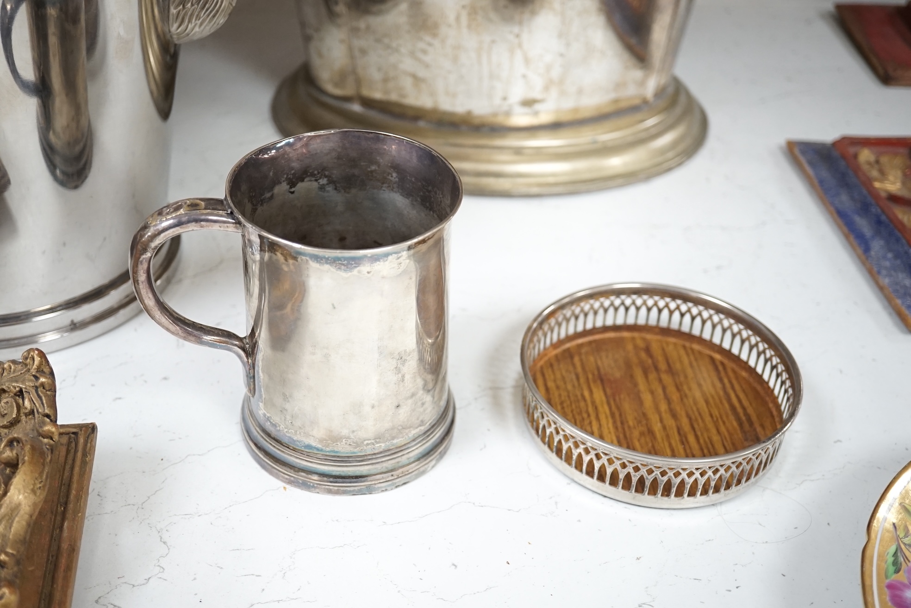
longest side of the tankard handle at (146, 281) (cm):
7.4
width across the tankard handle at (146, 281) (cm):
4.4
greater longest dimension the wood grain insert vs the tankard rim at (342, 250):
wood grain insert
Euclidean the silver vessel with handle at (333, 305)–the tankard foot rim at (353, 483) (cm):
8.5
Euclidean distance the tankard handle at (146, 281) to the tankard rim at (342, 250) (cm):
8.7
